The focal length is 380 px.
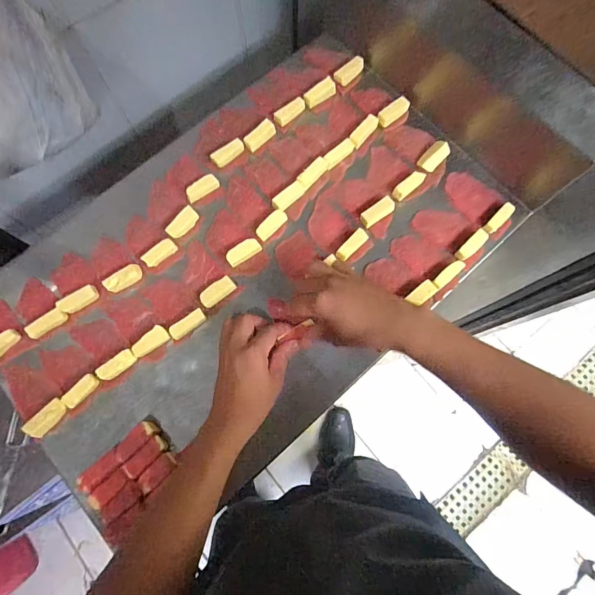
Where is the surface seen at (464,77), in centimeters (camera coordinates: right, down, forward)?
(23.0, -30.3, 52.9)

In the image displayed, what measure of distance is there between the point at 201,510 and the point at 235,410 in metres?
0.10

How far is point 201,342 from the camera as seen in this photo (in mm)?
499

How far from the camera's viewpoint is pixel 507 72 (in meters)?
0.48

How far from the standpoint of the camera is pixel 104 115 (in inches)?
30.30

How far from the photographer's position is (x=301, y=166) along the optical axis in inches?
22.02

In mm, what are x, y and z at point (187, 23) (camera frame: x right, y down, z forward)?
(-218, -541, 760)

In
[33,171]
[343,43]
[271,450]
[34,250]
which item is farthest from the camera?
[33,171]

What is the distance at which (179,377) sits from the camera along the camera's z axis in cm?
48.5

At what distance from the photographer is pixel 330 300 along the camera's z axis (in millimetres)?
393

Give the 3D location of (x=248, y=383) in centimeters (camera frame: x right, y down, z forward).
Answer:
(-5.3, 9.3, 41.2)

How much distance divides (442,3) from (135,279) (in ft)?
1.79

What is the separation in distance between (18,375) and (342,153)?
1.711ft

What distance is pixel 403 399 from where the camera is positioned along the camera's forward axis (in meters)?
1.35

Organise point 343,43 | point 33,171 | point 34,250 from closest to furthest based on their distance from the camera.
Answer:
1. point 34,250
2. point 343,43
3. point 33,171

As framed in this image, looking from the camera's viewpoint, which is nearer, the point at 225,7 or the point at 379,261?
the point at 379,261

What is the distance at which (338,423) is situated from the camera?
1.31m

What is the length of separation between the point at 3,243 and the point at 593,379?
1.76 m

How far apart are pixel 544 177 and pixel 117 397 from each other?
606 millimetres

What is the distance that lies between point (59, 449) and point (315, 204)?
448 mm

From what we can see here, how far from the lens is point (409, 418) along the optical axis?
1.35m

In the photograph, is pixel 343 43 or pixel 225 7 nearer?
pixel 343 43

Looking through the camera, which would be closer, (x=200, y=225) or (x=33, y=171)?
(x=200, y=225)
